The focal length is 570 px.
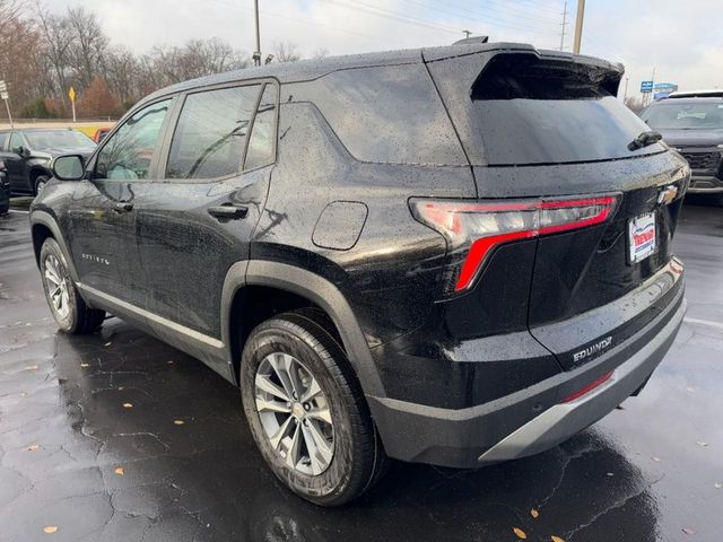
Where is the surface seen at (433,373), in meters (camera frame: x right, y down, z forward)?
(0.24, 0.35, 1.92)

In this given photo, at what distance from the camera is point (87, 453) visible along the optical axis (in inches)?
116

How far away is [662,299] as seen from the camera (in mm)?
2539

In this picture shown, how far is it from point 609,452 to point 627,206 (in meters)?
1.39

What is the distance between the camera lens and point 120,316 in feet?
12.2

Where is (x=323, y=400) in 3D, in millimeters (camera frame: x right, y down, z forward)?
(-155, 531, 2332)

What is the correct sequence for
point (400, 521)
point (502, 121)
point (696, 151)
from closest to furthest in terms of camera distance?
point (502, 121) < point (400, 521) < point (696, 151)

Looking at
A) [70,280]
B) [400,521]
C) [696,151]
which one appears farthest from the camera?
[696,151]

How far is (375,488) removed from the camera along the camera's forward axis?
103 inches

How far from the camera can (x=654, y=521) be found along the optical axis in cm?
241

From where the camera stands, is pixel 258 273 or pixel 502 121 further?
pixel 258 273

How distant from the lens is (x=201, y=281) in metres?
2.80

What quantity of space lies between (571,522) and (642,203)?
1.36 m

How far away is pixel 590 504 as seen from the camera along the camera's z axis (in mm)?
2512

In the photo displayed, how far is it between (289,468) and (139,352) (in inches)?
84.9

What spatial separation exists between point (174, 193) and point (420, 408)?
1.79m

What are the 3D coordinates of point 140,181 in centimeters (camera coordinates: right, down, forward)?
(-130, -53, 335)

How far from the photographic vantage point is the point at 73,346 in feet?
14.4

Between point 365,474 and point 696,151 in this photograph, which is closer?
point 365,474

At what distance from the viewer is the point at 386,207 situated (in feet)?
6.55

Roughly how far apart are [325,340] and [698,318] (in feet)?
12.5

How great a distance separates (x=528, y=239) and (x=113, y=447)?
7.91 feet

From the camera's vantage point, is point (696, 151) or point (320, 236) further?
point (696, 151)
